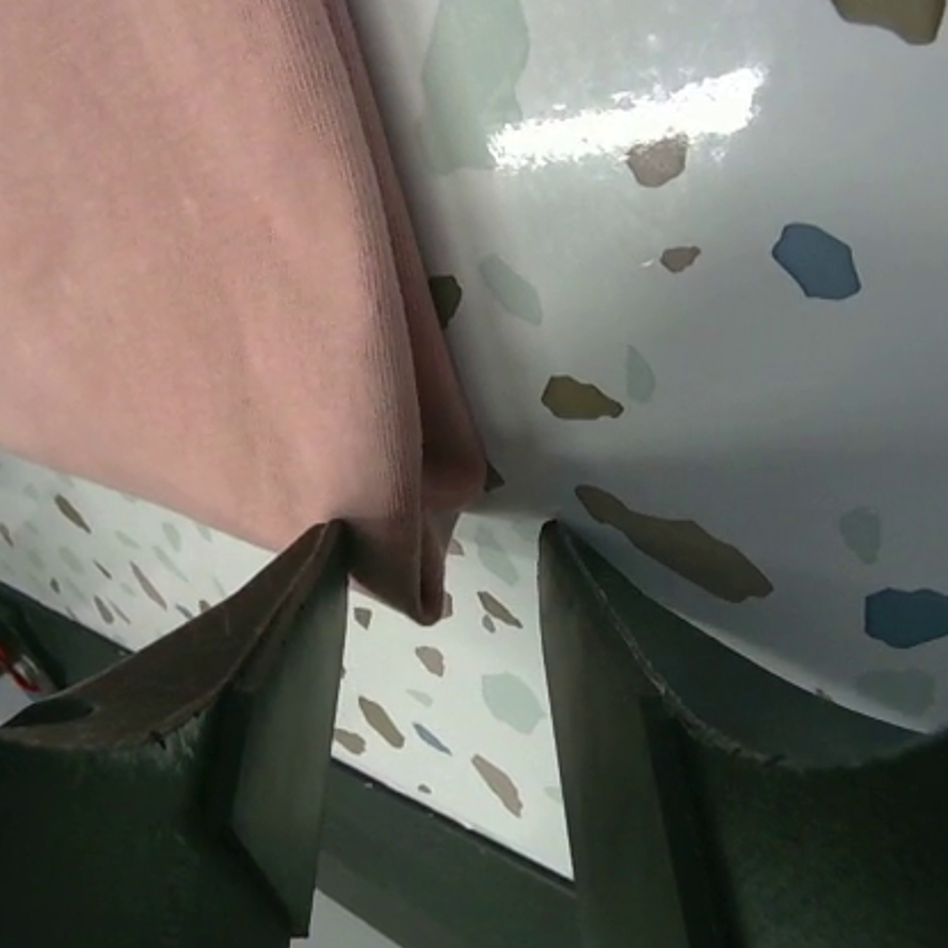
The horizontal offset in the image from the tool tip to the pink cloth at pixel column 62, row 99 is 0.058 meters left.
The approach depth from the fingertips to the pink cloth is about 0.046 meters.
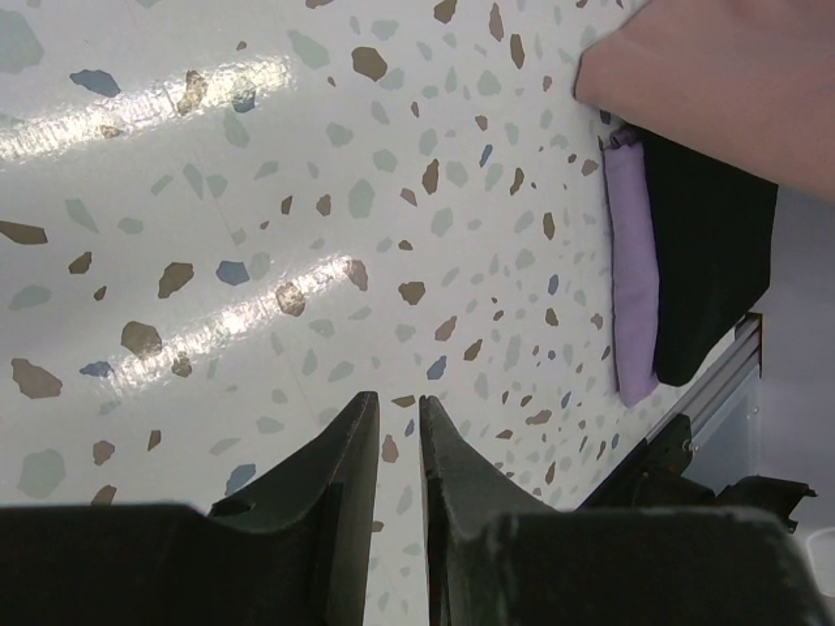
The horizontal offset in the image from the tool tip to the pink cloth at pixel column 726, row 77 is 0.200 meters right.
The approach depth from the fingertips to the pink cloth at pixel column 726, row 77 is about 0.244 meters.
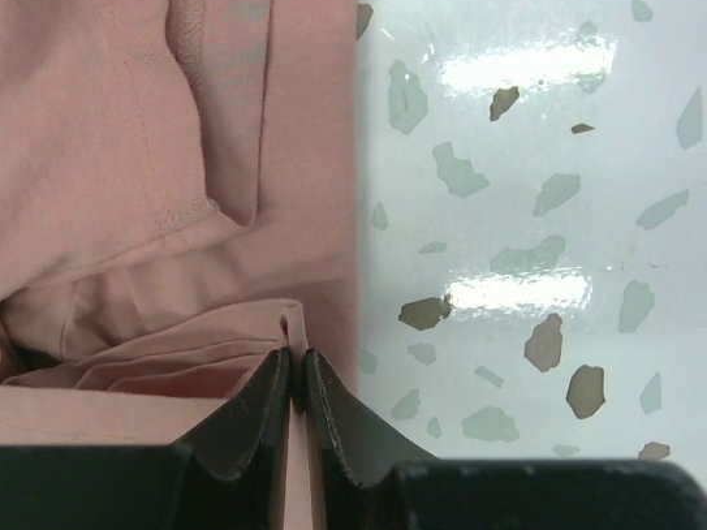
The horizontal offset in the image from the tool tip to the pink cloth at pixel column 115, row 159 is 0.055 meters left.
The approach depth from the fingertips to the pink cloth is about 0.050 meters.
